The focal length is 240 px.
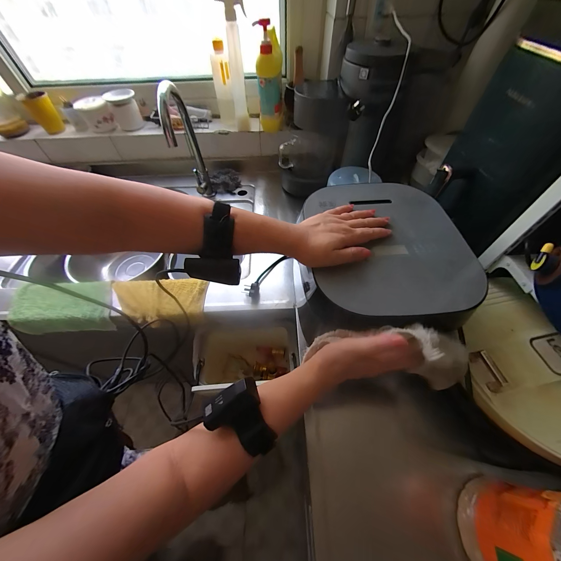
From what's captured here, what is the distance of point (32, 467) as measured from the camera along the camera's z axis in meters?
0.234

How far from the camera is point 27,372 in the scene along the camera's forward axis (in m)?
0.277

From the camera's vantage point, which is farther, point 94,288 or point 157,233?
point 94,288

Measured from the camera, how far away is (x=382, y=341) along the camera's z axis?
266 millimetres

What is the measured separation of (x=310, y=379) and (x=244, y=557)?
1052 mm

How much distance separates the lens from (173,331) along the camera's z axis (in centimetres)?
61.5

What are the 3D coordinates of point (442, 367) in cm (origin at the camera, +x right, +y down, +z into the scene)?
(20.9, 11.2, 30.4)

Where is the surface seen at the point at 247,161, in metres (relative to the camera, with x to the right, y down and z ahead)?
(-0.118, -0.423, 0.838)

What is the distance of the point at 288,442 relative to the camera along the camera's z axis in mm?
1150

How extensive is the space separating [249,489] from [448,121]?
1417 millimetres

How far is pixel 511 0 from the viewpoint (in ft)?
1.508

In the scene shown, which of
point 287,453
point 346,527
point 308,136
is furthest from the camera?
point 287,453

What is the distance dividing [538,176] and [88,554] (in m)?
0.669

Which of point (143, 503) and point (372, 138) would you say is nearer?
point (143, 503)

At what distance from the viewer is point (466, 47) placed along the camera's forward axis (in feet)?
1.867

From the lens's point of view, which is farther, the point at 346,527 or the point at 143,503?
the point at 346,527

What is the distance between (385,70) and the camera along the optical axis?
510 mm

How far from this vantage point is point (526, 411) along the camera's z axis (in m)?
0.320

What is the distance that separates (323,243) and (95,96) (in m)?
0.924

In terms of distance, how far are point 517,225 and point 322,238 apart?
1.045 ft

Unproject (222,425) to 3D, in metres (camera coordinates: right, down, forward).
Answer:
(-0.068, 0.171, 0.278)

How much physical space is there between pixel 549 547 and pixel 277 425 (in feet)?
0.934

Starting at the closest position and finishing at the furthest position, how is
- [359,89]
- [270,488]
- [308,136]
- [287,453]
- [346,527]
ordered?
1. [359,89]
2. [308,136]
3. [346,527]
4. [270,488]
5. [287,453]
